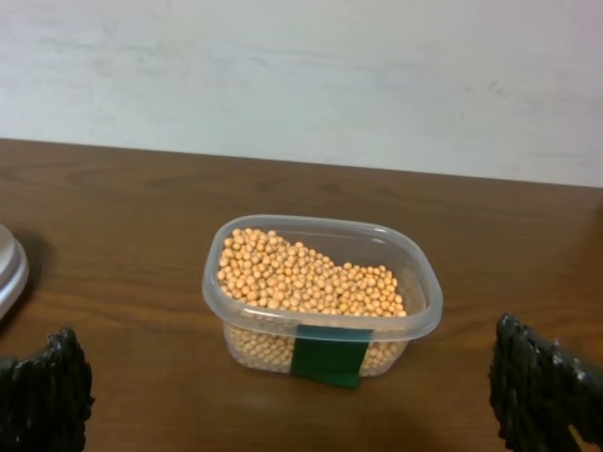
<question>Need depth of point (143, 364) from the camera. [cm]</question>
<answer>28.2 cm.</answer>
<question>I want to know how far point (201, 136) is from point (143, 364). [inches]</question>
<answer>roughly 15.2 in</answer>
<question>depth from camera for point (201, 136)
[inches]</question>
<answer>Roughly 23.2 in from the viewpoint.</answer>
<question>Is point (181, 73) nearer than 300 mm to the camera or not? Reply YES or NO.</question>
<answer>NO</answer>
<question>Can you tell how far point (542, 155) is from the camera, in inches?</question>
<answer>It's roughly 25.4 in from the lens.</answer>
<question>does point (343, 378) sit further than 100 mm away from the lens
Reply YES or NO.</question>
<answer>YES</answer>
